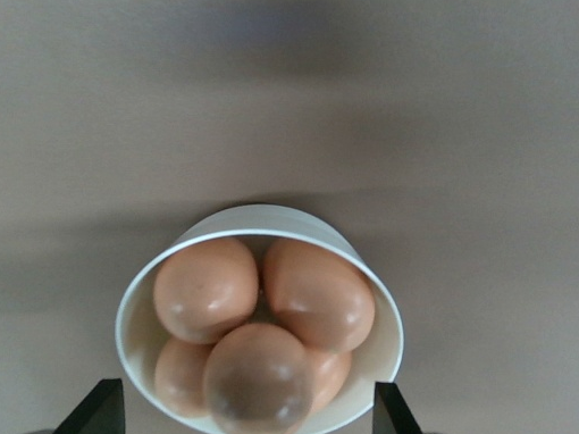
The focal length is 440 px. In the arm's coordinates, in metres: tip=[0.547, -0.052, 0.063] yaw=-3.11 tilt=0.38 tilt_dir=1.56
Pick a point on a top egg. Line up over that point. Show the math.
Top egg: pixel (257, 381)
Where the gripper would land: (253, 392)
Offset right in the image ≈ 0.002 m
Offset up in the image ≈ 0.011 m
Image right, in the arm's axes = (cos(yaw), sin(yaw)) = (cos(-3.11), sin(-3.11)) = (-1.000, -0.032)
Image up, in the arm's axes = (-sin(yaw), cos(yaw)) = (0.032, -1.000)
Move = offset right × image right + offset up × image up = 0.002 × (-1.000, -0.032) + 0.011 × (0.032, -1.000) = (-0.002, -0.011) m
Goal = tip + move = (0.547, -0.052) + (-0.002, -0.011) = (0.545, -0.063) m
Distance to move = √((-0.002)² + (-0.011)²) = 0.011 m
Lined up already (within 0.02 m)? 0.011 < 0.02, so yes
